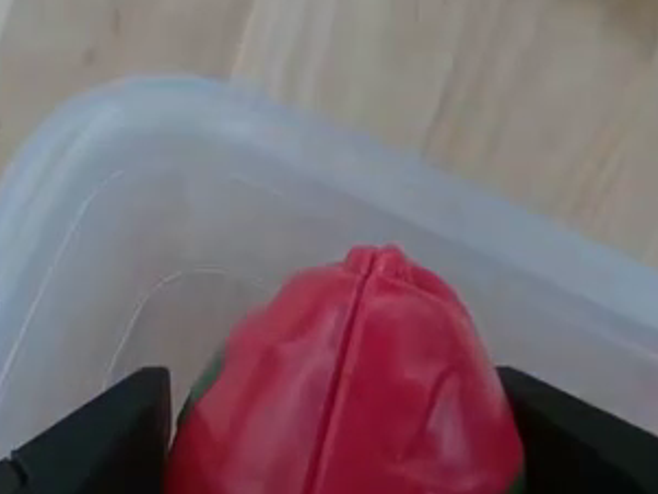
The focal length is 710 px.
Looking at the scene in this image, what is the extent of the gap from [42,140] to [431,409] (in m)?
0.11

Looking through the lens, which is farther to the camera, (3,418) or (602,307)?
(602,307)

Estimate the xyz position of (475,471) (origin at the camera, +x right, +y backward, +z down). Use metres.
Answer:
(0.017, -0.083, 0.026)

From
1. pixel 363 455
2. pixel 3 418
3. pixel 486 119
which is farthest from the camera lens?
pixel 486 119

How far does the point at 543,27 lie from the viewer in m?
0.17

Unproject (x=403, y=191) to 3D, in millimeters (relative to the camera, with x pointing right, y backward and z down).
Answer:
(16, -162, -12)

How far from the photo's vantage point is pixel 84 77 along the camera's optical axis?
0.495ft

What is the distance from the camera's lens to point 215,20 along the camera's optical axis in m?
0.16

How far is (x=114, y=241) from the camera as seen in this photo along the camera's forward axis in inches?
5.84

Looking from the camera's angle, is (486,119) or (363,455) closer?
(363,455)

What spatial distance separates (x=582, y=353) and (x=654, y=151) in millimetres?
52

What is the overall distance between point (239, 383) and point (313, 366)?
0.01 metres

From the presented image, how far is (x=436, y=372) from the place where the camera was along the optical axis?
84 millimetres

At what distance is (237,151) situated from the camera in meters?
0.16

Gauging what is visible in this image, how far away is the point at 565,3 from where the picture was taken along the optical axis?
17.5 cm

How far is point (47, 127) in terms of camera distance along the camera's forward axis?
148mm

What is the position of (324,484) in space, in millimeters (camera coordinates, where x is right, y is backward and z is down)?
(-1, -78, 27)

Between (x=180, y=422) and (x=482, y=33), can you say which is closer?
(x=180, y=422)

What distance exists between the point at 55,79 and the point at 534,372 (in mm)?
125

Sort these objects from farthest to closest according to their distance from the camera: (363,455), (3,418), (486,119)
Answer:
(486,119), (3,418), (363,455)

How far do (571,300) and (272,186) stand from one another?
7.4cm

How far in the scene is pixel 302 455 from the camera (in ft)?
0.26
